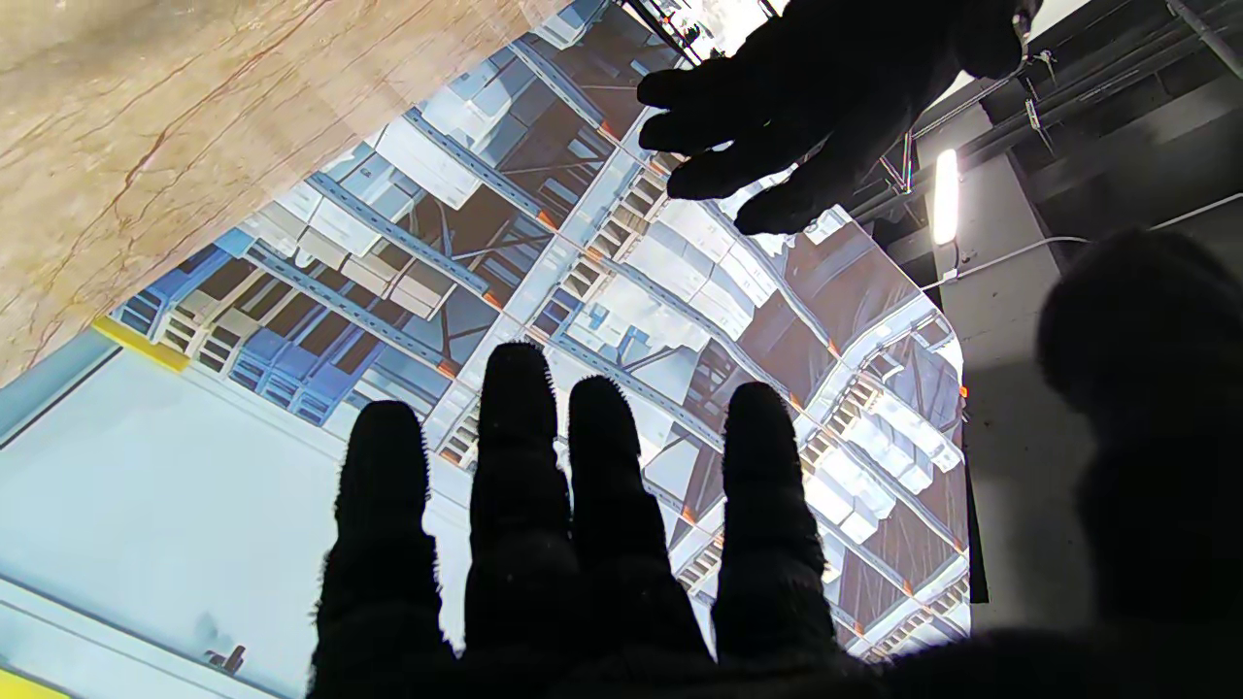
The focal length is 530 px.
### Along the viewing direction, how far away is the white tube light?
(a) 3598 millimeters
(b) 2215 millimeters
a

